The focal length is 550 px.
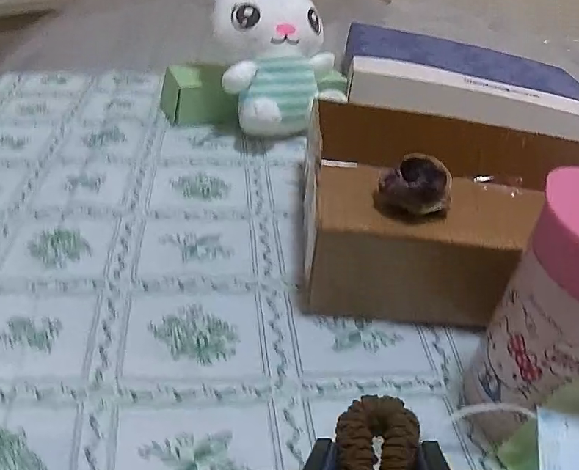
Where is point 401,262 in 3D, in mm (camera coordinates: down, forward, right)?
(15, 308, 64)

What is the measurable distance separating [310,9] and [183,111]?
0.536 ft

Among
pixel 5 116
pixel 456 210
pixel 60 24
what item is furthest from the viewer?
pixel 60 24

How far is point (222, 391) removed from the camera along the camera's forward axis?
10.98 inches

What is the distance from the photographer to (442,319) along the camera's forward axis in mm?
332

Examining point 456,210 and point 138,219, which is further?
point 456,210

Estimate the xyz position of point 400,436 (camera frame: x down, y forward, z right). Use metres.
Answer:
(0.052, 0.131, 0.028)

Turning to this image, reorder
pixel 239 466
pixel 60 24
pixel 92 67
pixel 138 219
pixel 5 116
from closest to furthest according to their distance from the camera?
pixel 239 466 < pixel 138 219 < pixel 5 116 < pixel 92 67 < pixel 60 24

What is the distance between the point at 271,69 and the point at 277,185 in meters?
0.13

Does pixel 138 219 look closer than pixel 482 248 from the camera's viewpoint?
No

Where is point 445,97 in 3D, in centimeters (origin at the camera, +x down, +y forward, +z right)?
(-15.8, 58.6, 16.9)

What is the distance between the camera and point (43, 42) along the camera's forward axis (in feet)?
2.56

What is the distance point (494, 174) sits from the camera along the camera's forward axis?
19.89 inches

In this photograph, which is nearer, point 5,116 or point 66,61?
point 5,116

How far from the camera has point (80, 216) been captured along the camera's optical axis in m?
0.40

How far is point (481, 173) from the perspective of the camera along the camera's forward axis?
1.655ft

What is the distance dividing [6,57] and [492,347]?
77.6cm

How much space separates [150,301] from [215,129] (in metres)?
0.27

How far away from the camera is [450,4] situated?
1340mm

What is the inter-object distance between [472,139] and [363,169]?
105 millimetres

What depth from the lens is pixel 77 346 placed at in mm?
294

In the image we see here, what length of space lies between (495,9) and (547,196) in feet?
4.45

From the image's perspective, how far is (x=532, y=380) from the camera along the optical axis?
24.1 cm
